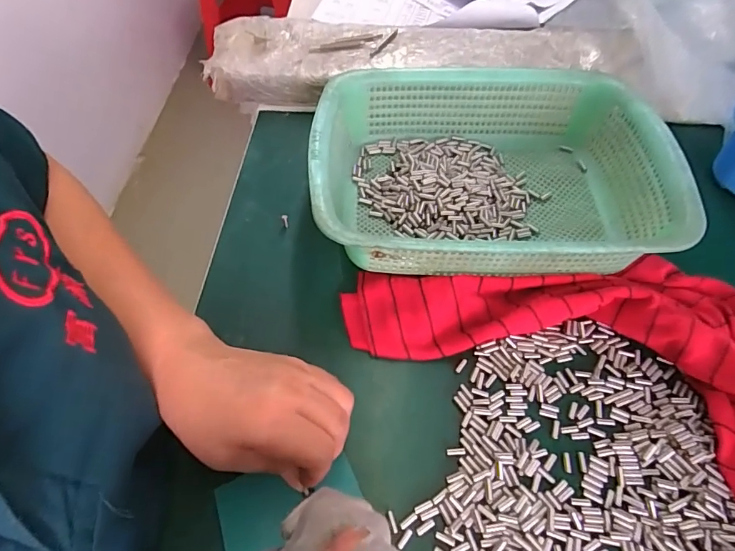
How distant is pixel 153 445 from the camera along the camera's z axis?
10.63 inches

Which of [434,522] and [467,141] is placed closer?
[434,522]

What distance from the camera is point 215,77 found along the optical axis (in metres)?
0.496

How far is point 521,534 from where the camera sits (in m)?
0.294

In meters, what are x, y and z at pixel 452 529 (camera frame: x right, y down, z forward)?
(0.056, 0.166, 0.297)

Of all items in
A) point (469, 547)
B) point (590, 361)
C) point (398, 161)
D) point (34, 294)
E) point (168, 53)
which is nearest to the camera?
point (34, 294)

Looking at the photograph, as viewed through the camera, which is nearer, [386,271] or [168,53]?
[386,271]

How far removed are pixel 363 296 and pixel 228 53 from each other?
0.318 m

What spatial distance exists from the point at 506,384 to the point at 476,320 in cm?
5.3

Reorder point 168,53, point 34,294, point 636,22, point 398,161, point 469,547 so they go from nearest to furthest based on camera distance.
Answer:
point 34,294 < point 469,547 < point 398,161 < point 636,22 < point 168,53

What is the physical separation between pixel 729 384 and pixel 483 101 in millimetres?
318

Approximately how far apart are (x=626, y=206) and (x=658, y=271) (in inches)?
2.56

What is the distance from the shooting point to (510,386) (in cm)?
34.9

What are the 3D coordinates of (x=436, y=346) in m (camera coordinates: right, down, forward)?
(0.054, 0.056, 0.359)

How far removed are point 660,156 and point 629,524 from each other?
0.940 ft

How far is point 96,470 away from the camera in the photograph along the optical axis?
0.197m

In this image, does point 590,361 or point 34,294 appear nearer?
point 34,294

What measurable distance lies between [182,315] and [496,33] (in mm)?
477

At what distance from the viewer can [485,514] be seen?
0.987 ft

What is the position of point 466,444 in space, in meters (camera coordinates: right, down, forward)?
(0.071, 0.121, 0.325)

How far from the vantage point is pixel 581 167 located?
459 millimetres

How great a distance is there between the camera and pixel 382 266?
1.221 ft

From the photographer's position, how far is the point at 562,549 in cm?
29.3
